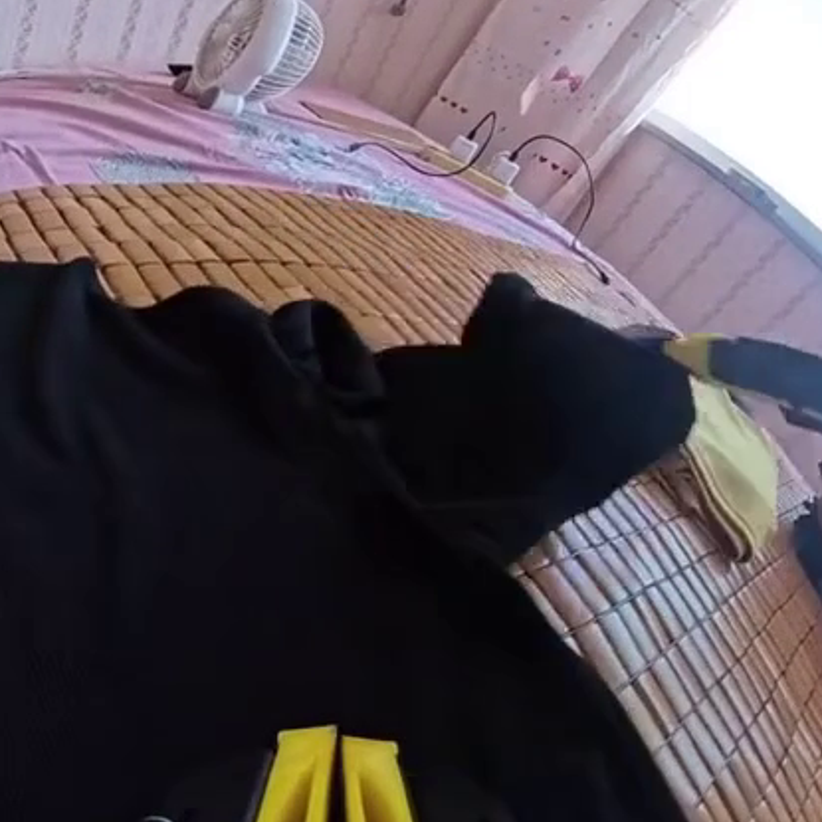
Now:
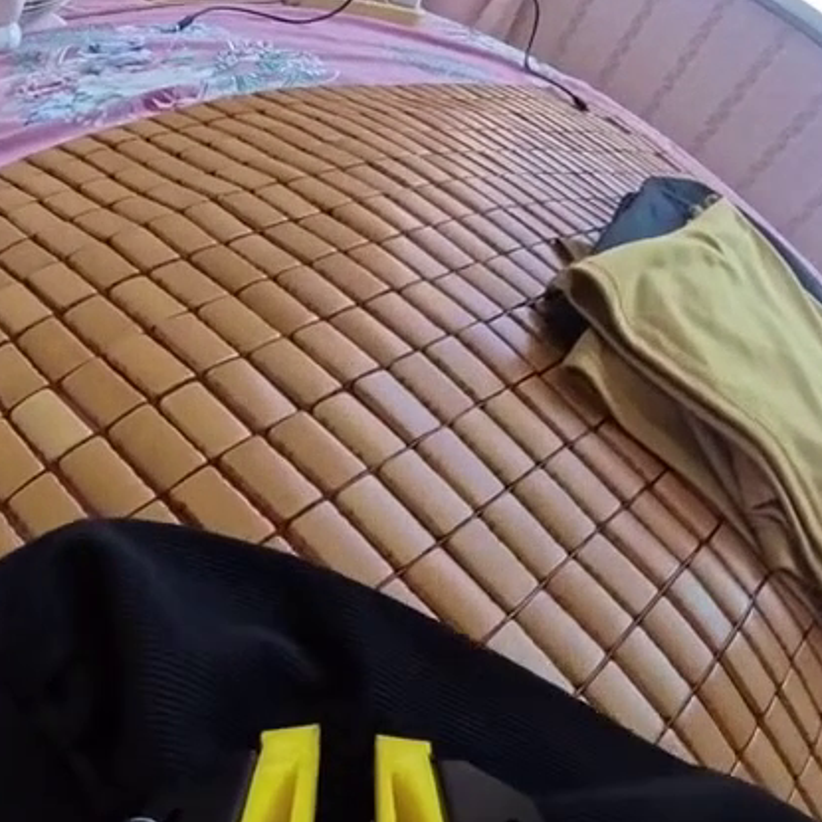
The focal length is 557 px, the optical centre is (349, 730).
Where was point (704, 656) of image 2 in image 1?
[642, 525]
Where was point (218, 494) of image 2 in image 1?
hidden
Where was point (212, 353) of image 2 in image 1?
[390, 315]
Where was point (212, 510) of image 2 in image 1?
hidden
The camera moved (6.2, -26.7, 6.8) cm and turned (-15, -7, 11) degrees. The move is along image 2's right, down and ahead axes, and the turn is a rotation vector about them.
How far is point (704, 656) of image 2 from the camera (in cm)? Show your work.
Match in image 1: (642, 525)
Lens distortion: too large to triangulate
Depth by eye: about 23.7 cm
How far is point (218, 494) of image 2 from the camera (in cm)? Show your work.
Match in image 1: hidden, so can't triangulate
Depth by eye: about 20.5 cm
